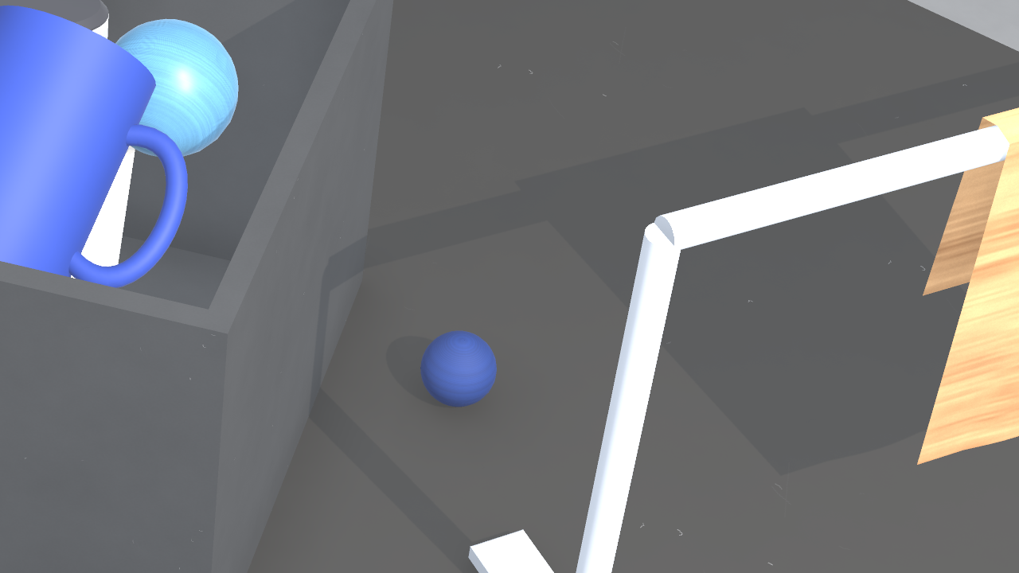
The mug at <73, 145> is at a depth of 1.15 m.
The ball at <185, 82> sits 1.24 m from the camera.
Point <583, 207> has a depth from the camera of 1.52 m.
Point <667, 343> appears at a camera distance of 1.44 m.
Point <181, 37> lies at roughly 1.25 m from the camera.
Relative to the camera, point <341, 356> sits at a depth of 1.40 m.
Out of point <236, 292> and point <1001, 399>, the one further from the camera is point <1001, 399>.
Looking through the camera, point <646, 349> is about 1.12 m away.
